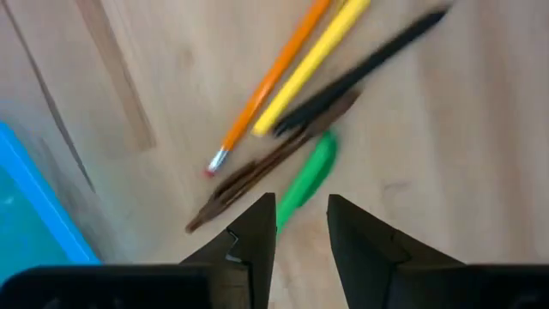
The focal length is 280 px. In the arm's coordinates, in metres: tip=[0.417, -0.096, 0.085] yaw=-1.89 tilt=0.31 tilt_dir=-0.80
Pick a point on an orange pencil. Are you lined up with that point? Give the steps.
Orange pencil: pixel (267, 86)
Going straight down, the gripper lands at: (273, 175)
Gap right in the image ≈ -0.006 m
Gap up in the image ≈ 0.060 m
Image right, in the arm's axes = (cos(yaw), sin(yaw)) = (cos(-1.89), sin(-1.89)) = (-0.314, -0.949)
Image up, in the arm's axes = (-sin(yaw), cos(yaw)) = (0.949, -0.314)
Move = gap right × image right + gap up × image up = -0.006 × (-0.314, -0.949) + 0.060 × (0.949, -0.314) = (0.059, -0.013) m
New position = tip + move = (0.417, -0.096) + (0.059, -0.013) = (0.476, -0.109) m
Length of the move = √(0.059² + (-0.013)²) = 0.060 m
Lined up (within 0.02 m)? 0.060 ≥ 0.02, so no
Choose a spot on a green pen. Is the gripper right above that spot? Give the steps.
Green pen: pixel (310, 172)
Going straight down, the gripper lands at: (273, 175)
Gap right in the image ≈ 0.023 m
Gap up in the image ≈ 0.002 m
Image right, in the arm's axes = (cos(yaw), sin(yaw)) = (cos(-1.89), sin(-1.89)) = (-0.314, -0.949)
Image up, in the arm's axes = (-sin(yaw), cos(yaw)) = (0.949, -0.314)
Move = gap right × image right + gap up × image up = 0.023 × (-0.314, -0.949) + 0.002 × (0.949, -0.314) = (-0.005, -0.022) m
New position = tip + move = (0.417, -0.096) + (-0.005, -0.022) = (0.412, -0.118) m
Length of the move = √((-0.005)² + (-0.022)²) = 0.023 m
Lined up (within 0.02 m)? 0.023 ≥ 0.02, so no
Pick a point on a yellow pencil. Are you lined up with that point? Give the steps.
Yellow pencil: pixel (313, 63)
Going straight down, the gripper lands at: (273, 175)
Gap right in the image ≈ 0.025 m
Gap up in the image ≈ 0.075 m
Image right, in the arm's axes = (cos(yaw), sin(yaw)) = (cos(-1.89), sin(-1.89)) = (-0.314, -0.949)
Image up, in the arm's axes = (-sin(yaw), cos(yaw)) = (0.949, -0.314)
Move = gap right × image right + gap up × image up = 0.025 × (-0.314, -0.949) + 0.075 × (0.949, -0.314) = (0.063, -0.047) m
New position = tip + move = (0.417, -0.096) + (0.063, -0.047) = (0.480, -0.143) m
Length of the move = √(0.063² + (-0.047)²) = 0.079 m
Lined up (within 0.02 m)? 0.079 ≥ 0.02, so no
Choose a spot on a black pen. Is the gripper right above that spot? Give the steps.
Black pen: pixel (360, 69)
Going straight down, the gripper lands at: (273, 175)
Gap right in the image ≈ 0.061 m
Gap up in the image ≈ 0.074 m
Image right, in the arm's axes = (cos(yaw), sin(yaw)) = (cos(-1.89), sin(-1.89)) = (-0.314, -0.949)
Image up, in the arm's axes = (-sin(yaw), cos(yaw)) = (0.949, -0.314)
Move = gap right × image right + gap up × image up = 0.061 × (-0.314, -0.949) + 0.074 × (0.949, -0.314) = (0.051, -0.081) m
New position = tip + move = (0.417, -0.096) + (0.051, -0.081) = (0.468, -0.177) m
Length of the move = √(0.051² + (-0.081)²) = 0.096 m
Lined up (within 0.02 m)? 0.096 ≥ 0.02, so no
